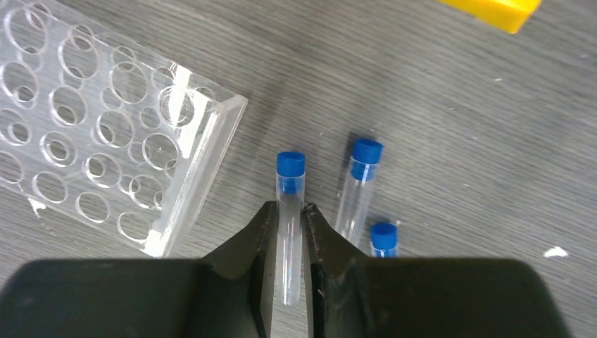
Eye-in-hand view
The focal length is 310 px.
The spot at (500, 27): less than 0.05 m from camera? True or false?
False
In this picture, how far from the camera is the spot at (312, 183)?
About 0.152 m
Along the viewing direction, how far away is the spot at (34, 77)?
About 0.141 m
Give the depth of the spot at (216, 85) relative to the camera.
About 0.135 m
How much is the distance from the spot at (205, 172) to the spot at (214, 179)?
About 0.019 m
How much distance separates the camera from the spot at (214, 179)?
About 0.155 m
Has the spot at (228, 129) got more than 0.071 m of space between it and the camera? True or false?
True
